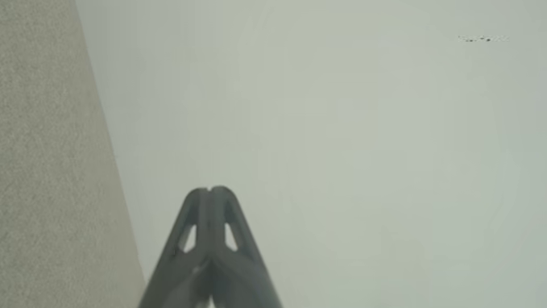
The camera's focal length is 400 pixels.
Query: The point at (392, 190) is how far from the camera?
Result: Close to 734 millimeters.
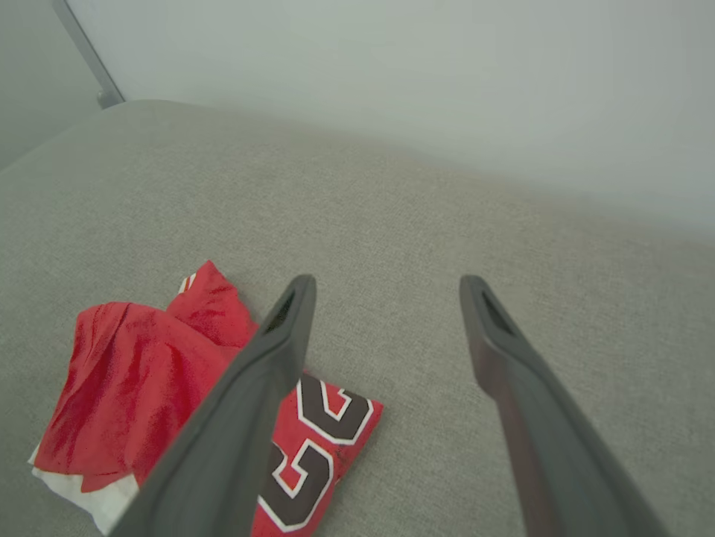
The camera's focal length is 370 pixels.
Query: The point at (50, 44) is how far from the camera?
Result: Close to 826 millimeters.
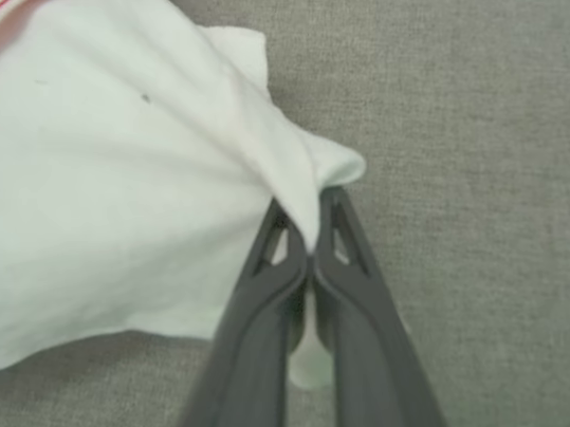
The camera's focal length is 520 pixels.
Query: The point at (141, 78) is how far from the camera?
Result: Close to 137 millimeters.
